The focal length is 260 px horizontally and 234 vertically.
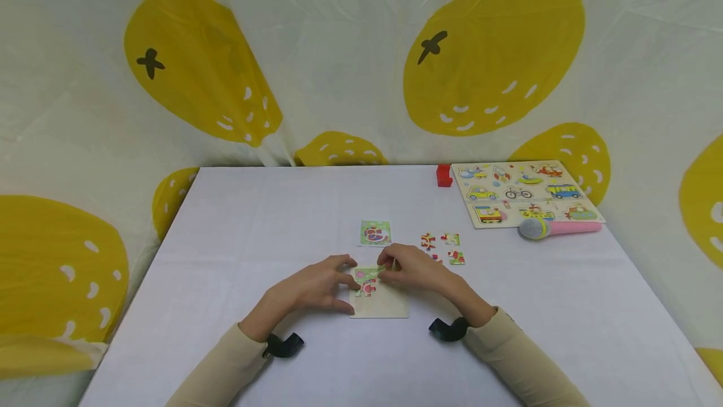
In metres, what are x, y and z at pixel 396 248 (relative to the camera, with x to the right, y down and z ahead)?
(0.076, 0.093, 0.486)

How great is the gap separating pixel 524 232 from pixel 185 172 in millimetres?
837

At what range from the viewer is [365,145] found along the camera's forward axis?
688 mm

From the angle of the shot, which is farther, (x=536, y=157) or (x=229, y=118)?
(x=536, y=157)

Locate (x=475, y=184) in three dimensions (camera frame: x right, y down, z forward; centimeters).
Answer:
(30.5, -5.1, 67.2)

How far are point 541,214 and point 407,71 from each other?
463 millimetres

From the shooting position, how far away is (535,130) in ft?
2.099

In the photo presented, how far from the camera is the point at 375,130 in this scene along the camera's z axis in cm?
63.8

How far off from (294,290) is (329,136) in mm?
419

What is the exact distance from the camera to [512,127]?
2.087 feet

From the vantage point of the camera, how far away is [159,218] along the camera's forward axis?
2.022 ft

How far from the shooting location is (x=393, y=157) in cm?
71.5

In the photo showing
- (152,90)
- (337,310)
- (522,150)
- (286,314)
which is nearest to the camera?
(286,314)

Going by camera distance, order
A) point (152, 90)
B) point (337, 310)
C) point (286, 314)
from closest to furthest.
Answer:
point (286, 314) < point (337, 310) < point (152, 90)

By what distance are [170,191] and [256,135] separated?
262 mm

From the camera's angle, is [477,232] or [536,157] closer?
[477,232]

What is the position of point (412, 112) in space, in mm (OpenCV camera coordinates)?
(127, -221, 589)

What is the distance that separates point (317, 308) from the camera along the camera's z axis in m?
0.440

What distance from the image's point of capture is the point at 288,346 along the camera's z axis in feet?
1.417

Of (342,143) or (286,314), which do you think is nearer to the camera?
(286,314)

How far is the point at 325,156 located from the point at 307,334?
472 millimetres

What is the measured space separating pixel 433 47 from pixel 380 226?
40.3cm

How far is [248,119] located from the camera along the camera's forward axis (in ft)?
2.052
